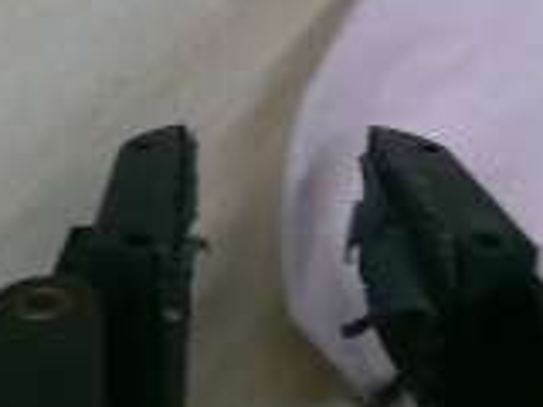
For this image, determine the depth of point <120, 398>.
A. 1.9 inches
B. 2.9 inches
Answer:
B.
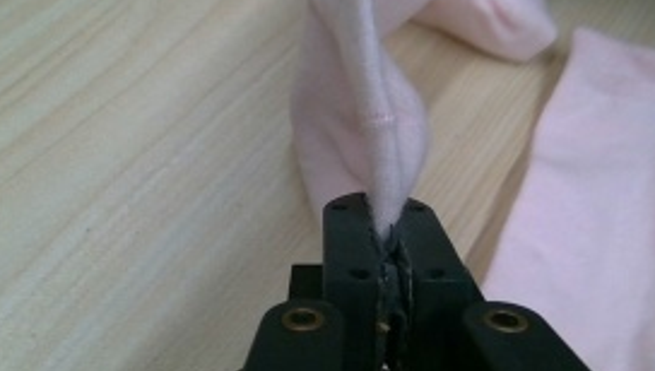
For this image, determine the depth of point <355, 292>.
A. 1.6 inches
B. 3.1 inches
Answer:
B.
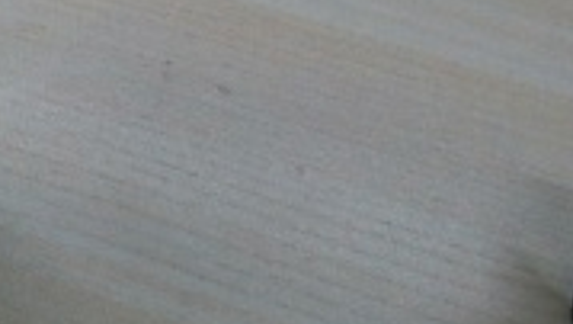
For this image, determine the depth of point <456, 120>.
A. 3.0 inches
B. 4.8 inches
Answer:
B.
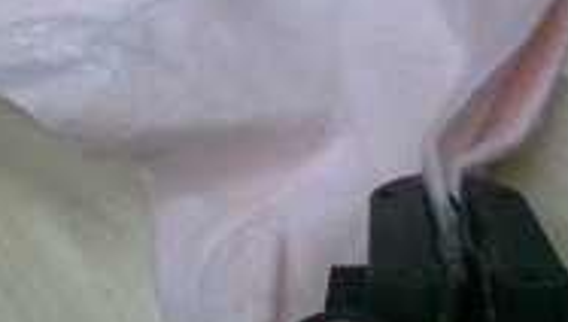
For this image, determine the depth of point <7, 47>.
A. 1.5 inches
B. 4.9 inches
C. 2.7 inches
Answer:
B.
